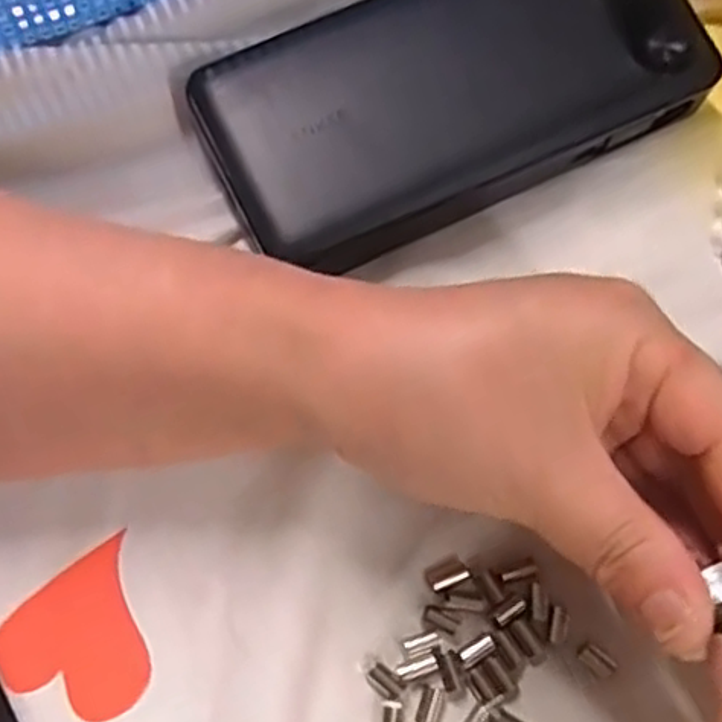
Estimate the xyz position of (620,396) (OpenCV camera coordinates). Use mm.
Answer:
(60, 8, 214)

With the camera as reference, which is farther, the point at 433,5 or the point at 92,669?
the point at 433,5

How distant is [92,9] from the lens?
0.29m

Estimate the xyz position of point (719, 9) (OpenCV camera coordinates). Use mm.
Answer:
(120, -118, 312)

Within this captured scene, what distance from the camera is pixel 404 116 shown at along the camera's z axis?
28.2cm

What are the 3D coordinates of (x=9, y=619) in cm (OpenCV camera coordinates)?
(-9.8, 7.2, 25.4)

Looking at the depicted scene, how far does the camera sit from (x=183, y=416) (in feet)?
0.76

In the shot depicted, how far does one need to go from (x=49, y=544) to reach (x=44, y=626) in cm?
2.3

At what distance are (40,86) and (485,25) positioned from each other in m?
0.14

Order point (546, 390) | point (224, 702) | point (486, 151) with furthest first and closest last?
point (486, 151), point (224, 702), point (546, 390)

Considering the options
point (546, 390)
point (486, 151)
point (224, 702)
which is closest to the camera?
point (546, 390)

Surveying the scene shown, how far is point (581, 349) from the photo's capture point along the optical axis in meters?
0.21

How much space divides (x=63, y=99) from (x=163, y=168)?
0.123 feet

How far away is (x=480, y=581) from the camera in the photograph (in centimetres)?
25.8

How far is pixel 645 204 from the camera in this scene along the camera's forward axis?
297 mm

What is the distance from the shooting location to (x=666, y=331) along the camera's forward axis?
0.688ft

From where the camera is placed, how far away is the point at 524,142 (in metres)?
0.28

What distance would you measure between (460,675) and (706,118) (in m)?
0.20

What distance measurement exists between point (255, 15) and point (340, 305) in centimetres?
12.9

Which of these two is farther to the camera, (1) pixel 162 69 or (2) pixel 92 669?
(1) pixel 162 69

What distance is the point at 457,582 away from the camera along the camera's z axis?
25.8 cm

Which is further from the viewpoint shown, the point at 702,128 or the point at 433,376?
the point at 702,128

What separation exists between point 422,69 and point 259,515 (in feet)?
0.47
